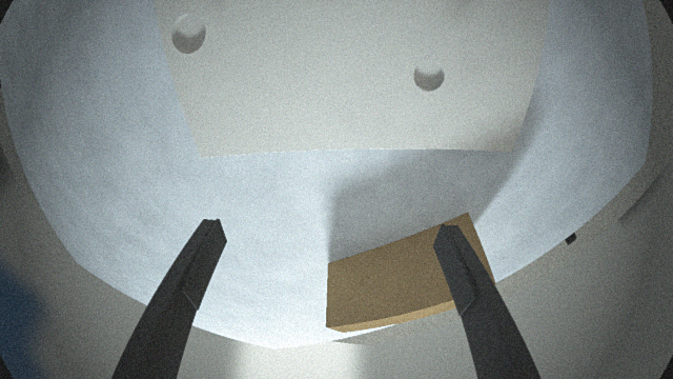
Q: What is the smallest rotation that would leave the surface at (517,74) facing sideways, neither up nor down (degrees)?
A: 90°
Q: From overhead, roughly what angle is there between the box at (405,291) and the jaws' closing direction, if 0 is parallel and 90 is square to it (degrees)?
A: 35°
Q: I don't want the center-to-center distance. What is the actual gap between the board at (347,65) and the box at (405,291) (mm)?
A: 72 millimetres
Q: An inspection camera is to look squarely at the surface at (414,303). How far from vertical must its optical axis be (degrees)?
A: 89°
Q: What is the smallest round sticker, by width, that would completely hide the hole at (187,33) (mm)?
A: 23 millimetres
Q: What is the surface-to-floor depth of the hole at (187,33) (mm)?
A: 6 millimetres
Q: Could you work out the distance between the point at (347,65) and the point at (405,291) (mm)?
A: 171 millimetres
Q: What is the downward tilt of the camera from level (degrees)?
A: 47°
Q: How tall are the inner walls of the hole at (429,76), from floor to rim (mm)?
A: 5 millimetres
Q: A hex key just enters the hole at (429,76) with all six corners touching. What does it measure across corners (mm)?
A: 17 millimetres
